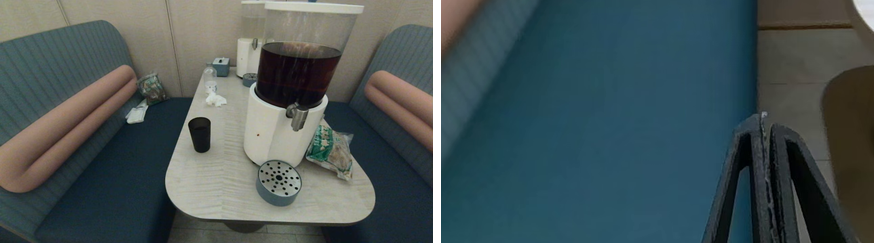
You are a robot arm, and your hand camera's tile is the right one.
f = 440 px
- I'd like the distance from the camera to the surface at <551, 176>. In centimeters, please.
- 66.7 centimeters
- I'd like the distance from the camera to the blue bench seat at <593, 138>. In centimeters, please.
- 71.3 centimeters
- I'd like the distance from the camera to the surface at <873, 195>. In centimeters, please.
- 103.0 centimeters
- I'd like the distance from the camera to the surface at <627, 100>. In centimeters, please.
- 76.6 centimeters
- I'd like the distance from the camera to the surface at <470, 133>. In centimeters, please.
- 76.4 centimeters
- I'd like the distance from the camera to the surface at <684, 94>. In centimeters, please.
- 75.6 centimeters
